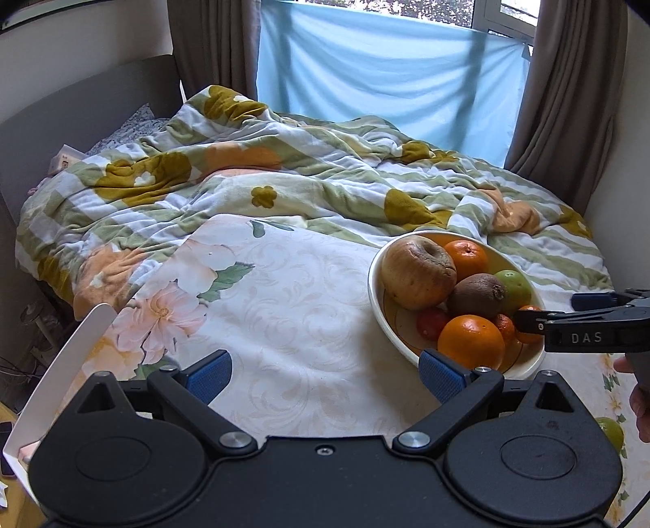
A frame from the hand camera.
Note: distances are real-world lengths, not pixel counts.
The point at [402, 301] from the point at [364, 126], distance?
104.2 cm.
The point at [509, 322] from the point at [425, 38], distance?
135.7 cm.
The point at [386, 318] from the point at [266, 299], distance?
11.7 cm.
62 cm: is the point at [402, 301] farther than that from the camera? Write 1 for yes and 0 for no.
0
Compared with the point at [266, 299], is the point at [364, 126] closer to the camera? Write 1 for yes and 0 for no.
0
I'm trying to tell which is farther from the camera, the point at [425, 38] or the point at [209, 163].
The point at [425, 38].
In this image, is the point at [509, 322] over 57 cm away from the camera? Write 1 for yes and 0 for no.
0
Give the depth of the point at [386, 318] relative to the camera.
26.1 cm.
